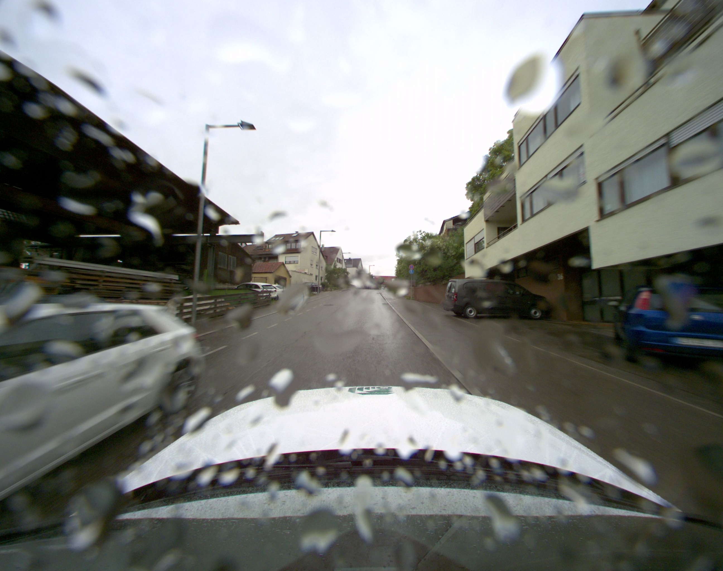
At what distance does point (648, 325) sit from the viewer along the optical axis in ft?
15.7

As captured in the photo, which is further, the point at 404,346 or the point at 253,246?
the point at 253,246

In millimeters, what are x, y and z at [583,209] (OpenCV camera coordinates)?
(6818, -2318, 8499)

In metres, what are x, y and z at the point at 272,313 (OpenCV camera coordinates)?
(-4.98, 1.53, 14.37)

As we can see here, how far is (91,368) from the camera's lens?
7.66 feet

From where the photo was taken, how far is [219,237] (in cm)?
1924

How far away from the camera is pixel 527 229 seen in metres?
11.8

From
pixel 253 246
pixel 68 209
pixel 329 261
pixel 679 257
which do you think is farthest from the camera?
pixel 329 261

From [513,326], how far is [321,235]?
93.4 feet

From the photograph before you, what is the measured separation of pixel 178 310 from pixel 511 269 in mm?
18375

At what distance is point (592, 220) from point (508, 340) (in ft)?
15.5

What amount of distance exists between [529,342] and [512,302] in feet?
20.9

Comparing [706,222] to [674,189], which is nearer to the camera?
[706,222]

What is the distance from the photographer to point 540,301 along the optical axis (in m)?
12.3

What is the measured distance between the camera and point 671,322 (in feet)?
15.2

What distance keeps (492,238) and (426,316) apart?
7806 millimetres

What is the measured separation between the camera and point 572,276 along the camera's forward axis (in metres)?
12.0

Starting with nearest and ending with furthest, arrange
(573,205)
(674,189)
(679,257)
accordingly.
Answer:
(674,189)
(679,257)
(573,205)

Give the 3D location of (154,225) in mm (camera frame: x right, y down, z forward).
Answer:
(-15776, -4301, 20169)

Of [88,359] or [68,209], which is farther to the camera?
[68,209]

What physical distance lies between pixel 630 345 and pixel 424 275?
828 inches

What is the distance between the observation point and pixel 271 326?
9.94 metres

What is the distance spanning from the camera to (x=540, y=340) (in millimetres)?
7019
